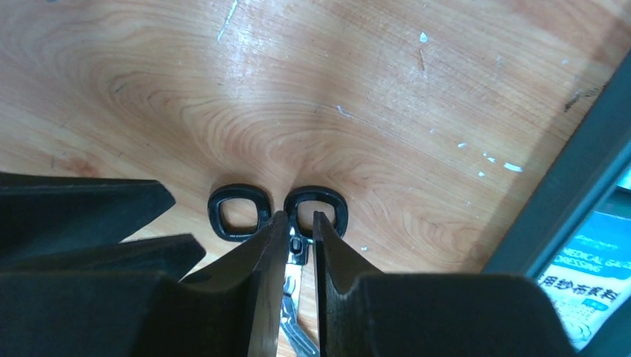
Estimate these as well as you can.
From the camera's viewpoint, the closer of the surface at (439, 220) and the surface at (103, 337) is the surface at (103, 337).
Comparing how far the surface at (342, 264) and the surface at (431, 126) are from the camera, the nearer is the surface at (342, 264).
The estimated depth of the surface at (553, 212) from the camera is 12.6 cm.
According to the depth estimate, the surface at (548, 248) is 12.5 cm from the camera.
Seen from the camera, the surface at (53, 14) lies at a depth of 12.0 cm.
